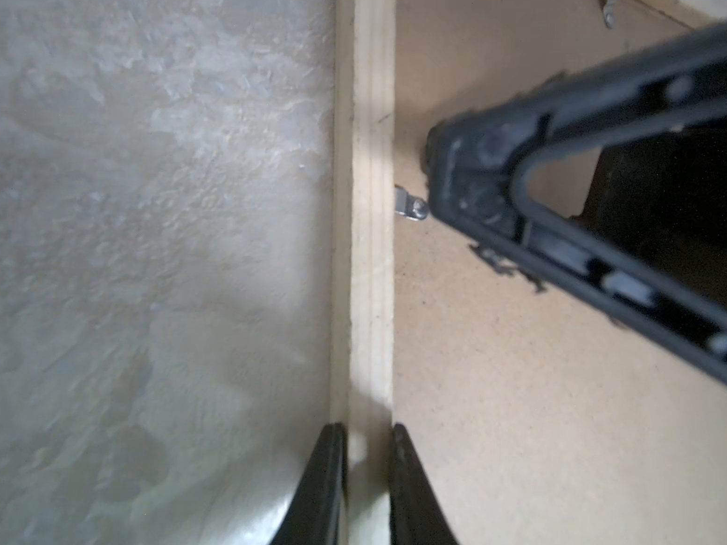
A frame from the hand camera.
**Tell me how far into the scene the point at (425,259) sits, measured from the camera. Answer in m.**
0.116 metres.

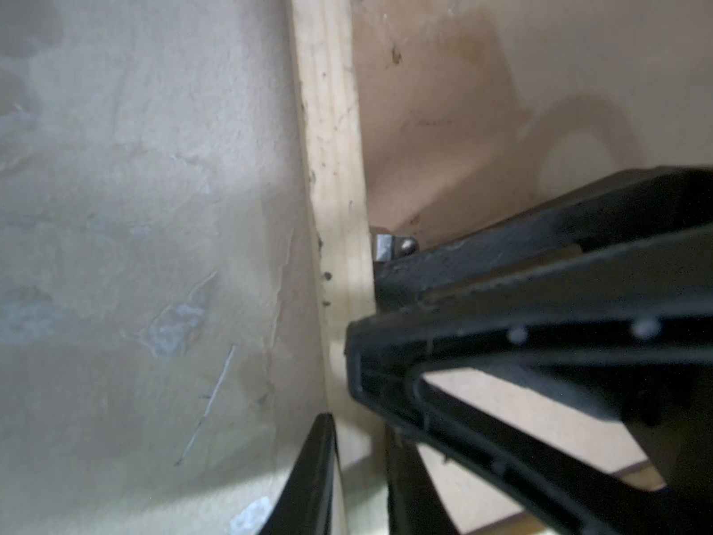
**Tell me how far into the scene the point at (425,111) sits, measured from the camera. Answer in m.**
0.093 metres.

